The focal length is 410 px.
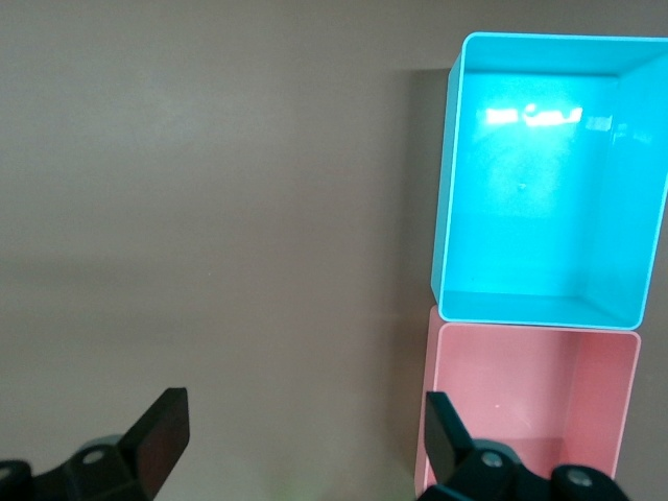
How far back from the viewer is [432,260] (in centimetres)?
56.0

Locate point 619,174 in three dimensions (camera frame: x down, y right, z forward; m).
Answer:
(-0.098, 0.359, 0.508)

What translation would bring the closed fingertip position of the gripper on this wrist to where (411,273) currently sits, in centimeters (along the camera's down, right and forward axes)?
(-2.9, 11.6, 40.3)

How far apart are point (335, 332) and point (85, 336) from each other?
0.376m

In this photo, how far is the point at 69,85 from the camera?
533 millimetres

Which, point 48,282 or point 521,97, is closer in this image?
point 521,97

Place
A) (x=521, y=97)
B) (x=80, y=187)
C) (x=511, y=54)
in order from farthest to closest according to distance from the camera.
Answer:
1. (x=80, y=187)
2. (x=521, y=97)
3. (x=511, y=54)

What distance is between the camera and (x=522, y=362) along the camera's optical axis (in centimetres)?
58.6

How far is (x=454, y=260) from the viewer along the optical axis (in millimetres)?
565

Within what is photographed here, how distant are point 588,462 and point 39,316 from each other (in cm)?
81.8

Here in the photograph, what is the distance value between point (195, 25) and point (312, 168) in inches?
9.24

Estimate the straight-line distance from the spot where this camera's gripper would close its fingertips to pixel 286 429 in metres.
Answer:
0.506

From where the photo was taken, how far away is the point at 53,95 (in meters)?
0.537

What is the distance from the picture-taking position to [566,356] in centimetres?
58.2

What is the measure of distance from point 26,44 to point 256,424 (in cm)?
61.4

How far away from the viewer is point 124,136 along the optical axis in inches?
21.40

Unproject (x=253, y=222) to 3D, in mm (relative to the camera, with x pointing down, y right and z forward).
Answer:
(-41, -116, 560)

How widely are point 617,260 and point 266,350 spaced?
485 mm

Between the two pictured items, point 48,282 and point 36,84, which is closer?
point 36,84

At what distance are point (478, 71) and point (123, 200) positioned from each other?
1.664 feet

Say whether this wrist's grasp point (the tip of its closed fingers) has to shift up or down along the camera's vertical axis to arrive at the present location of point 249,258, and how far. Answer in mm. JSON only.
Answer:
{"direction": "up", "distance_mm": 51}

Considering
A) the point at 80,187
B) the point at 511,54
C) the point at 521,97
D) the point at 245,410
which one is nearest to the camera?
the point at 511,54

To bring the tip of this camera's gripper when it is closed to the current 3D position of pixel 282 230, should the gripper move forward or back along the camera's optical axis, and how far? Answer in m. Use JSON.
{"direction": "forward", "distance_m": 0.397}

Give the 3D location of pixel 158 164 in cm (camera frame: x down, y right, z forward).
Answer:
(-12.0, -24.4, 54.9)

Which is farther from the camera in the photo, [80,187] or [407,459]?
[407,459]

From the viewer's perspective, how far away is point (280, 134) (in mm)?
537

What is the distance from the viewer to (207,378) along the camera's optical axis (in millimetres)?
606
